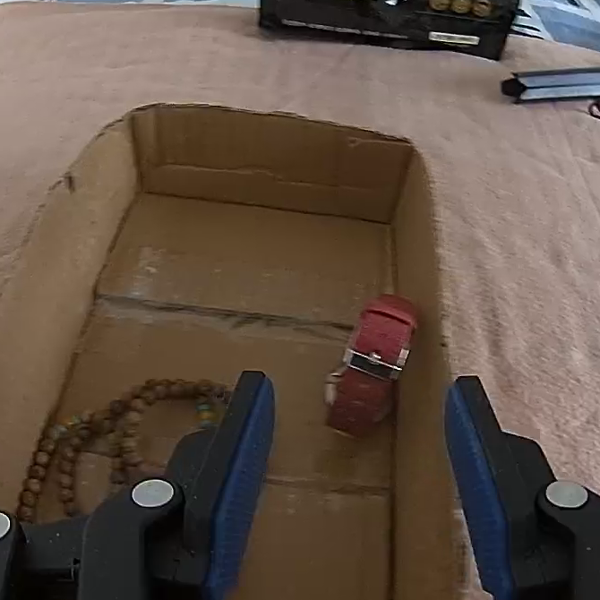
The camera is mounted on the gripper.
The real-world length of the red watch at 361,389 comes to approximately 0.06 m.
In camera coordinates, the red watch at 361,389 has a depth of 0.20 m.
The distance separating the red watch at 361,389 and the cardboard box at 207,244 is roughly 0.14 m.
